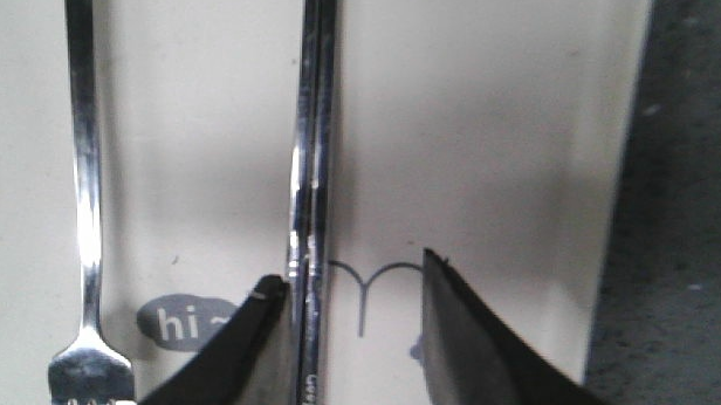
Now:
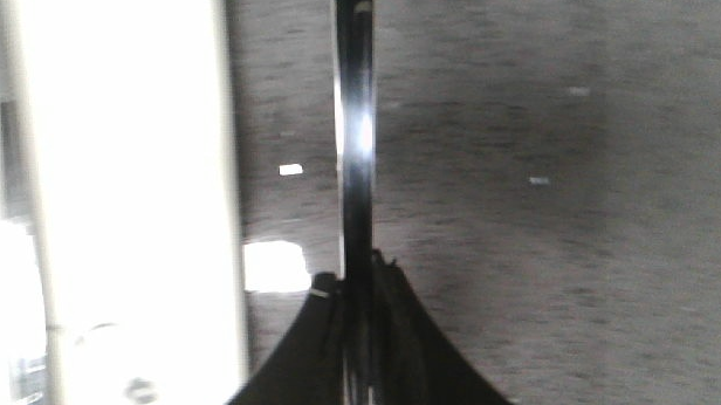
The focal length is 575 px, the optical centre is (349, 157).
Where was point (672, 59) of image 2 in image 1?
out of view
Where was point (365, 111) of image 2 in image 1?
moved
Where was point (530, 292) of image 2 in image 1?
out of view
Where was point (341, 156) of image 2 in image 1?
moved
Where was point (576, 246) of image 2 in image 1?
out of view
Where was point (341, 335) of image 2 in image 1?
on the gripper
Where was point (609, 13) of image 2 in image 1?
out of view
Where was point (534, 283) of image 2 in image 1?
out of view
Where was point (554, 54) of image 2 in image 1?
out of view
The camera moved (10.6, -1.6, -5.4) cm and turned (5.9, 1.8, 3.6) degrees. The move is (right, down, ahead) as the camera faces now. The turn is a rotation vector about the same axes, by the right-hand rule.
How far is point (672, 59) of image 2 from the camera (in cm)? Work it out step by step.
In image 1: out of view, so can't triangulate
Depth ≈ 21.9 cm
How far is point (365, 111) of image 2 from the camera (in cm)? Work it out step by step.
In image 1: it moved, so can't triangulate
Depth ≈ 11.4 cm
